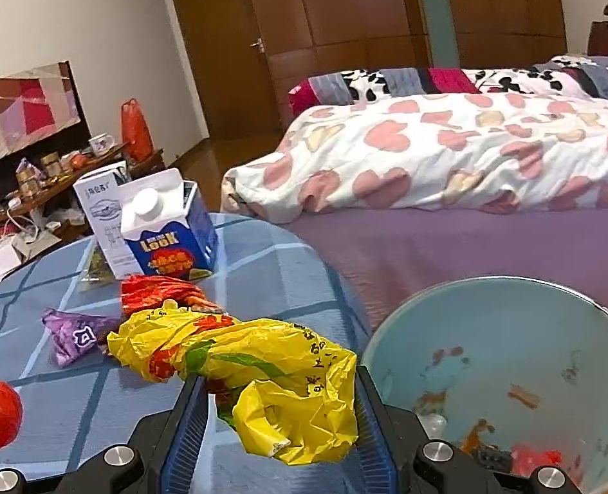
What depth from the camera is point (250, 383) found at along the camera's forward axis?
0.110m

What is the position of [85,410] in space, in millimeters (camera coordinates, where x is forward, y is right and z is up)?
(253, -167, -124)

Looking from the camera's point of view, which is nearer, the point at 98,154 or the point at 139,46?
the point at 98,154

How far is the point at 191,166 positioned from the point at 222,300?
3331 mm

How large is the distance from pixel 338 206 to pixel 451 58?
9.374 feet

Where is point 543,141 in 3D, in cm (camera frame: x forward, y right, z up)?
(71.0, 50.8, 23.1)

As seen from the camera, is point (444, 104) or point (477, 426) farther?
point (444, 104)

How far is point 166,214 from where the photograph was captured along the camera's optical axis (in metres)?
0.359

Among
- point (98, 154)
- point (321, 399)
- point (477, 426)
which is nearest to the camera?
point (321, 399)

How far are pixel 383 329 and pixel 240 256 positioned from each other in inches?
6.89

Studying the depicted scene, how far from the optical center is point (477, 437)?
38.3 centimetres

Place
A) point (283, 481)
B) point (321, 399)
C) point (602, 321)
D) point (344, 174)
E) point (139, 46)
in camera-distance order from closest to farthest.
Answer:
point (321, 399) < point (283, 481) < point (602, 321) < point (344, 174) < point (139, 46)

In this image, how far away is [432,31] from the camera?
2802 millimetres

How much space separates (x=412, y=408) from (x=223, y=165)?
311.9 cm

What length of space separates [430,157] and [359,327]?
0.549 metres

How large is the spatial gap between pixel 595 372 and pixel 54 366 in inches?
19.12

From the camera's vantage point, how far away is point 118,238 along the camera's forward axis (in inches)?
16.08

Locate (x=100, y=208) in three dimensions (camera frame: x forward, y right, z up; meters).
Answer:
(0.390, -0.219, 0.045)

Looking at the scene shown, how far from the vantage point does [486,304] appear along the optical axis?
0.325 meters

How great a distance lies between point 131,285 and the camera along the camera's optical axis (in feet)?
1.079

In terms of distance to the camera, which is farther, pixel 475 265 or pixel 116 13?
pixel 116 13

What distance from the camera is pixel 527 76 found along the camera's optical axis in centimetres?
139.8

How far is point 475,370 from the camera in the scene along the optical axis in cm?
35.7
